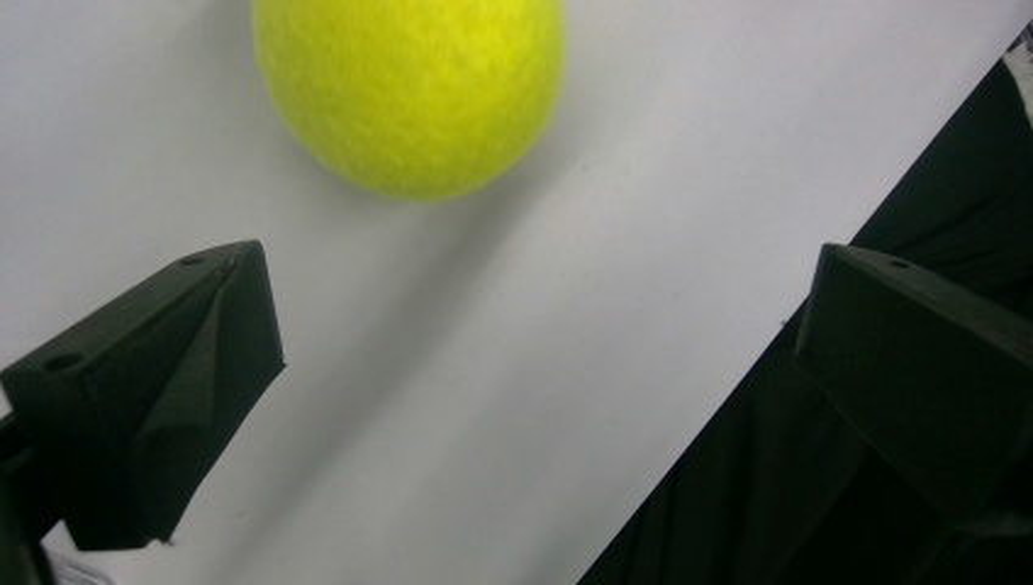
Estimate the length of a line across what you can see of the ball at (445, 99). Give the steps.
Actual span: about 5.9 cm
Edge pixels: (271, 99), (554, 99)
Span in pixels = 554 - 271 = 283 px
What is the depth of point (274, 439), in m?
0.159
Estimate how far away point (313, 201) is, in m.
0.150
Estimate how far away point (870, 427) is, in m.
0.079
